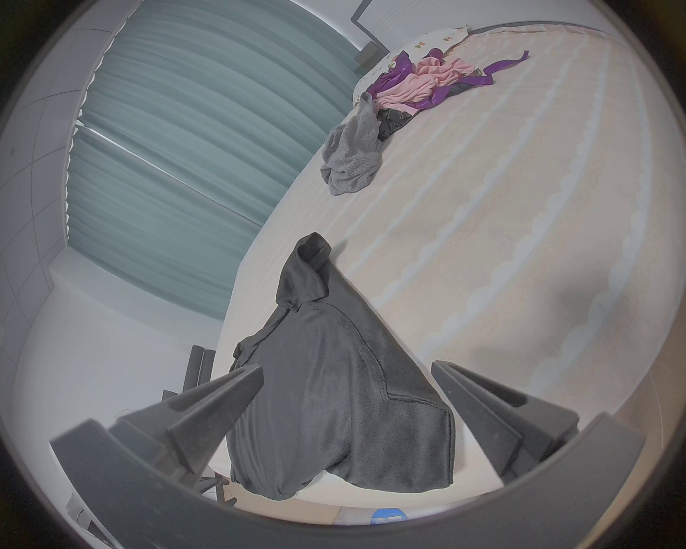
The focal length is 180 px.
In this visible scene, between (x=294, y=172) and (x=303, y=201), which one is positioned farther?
(x=294, y=172)

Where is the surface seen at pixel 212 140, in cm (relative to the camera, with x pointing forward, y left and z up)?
(105.6, 101.8, 105.2)

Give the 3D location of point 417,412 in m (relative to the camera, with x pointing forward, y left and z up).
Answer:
(0.125, -0.063, -0.114)

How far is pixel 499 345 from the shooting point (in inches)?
4.18

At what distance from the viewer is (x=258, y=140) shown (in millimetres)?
1169

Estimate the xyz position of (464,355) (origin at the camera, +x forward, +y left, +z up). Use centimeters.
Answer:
(12.3, -9.7, -6.4)

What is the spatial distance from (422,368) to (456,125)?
1.153 feet

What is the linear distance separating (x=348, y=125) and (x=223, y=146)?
1.436m

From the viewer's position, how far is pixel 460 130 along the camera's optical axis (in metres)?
0.209

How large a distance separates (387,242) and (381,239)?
0.043 feet

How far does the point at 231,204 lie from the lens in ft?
4.699

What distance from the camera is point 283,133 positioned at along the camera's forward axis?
1.183 metres

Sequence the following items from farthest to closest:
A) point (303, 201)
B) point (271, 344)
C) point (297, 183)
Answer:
1. point (297, 183)
2. point (303, 201)
3. point (271, 344)

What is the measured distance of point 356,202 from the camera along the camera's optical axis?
0.346 m

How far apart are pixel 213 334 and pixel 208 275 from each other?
2.958 ft

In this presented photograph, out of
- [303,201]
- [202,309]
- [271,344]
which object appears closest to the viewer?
[271,344]

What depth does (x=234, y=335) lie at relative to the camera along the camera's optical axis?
672mm

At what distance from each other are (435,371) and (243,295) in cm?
89.3

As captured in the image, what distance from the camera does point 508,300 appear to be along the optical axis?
11.2cm

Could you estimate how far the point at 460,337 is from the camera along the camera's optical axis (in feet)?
0.430

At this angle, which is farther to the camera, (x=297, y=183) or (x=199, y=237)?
(x=199, y=237)

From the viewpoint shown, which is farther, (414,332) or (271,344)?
(271,344)

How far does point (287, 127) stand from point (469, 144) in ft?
4.899
